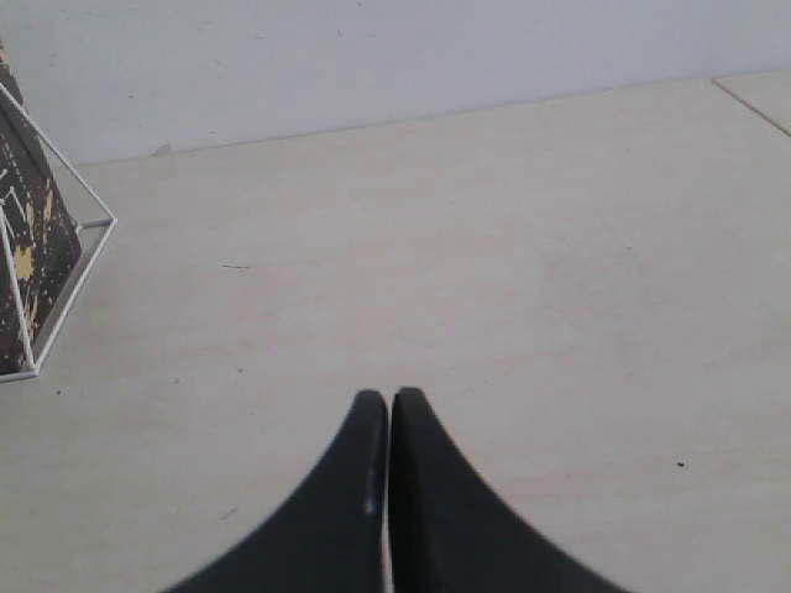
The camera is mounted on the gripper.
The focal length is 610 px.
How far must the jaws travel forward to reach the level of the rack at column 56, row 267? (in centimeters) Tell me briefly.
Estimated 33 centimetres.
On which side, left or right, of the fingers is the rack at column 56, row 267? Tell me briefly.
Pretty sure it's left.
